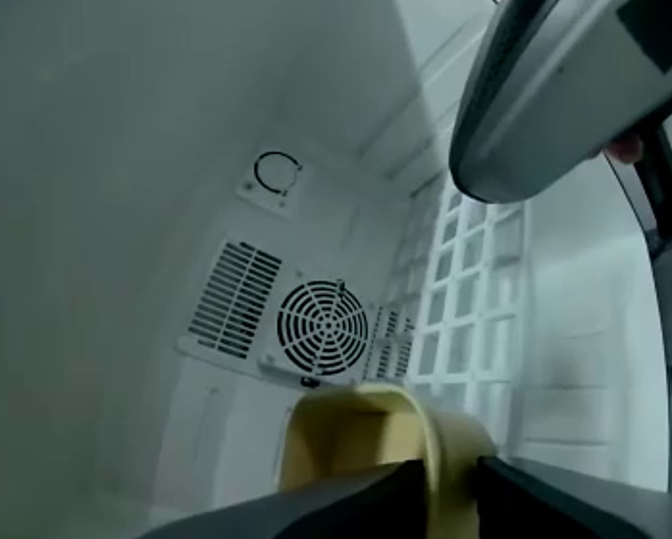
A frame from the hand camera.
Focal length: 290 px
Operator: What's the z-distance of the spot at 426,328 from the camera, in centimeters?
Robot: 19
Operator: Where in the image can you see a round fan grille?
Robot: 320,330
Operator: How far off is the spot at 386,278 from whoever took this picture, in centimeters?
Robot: 29
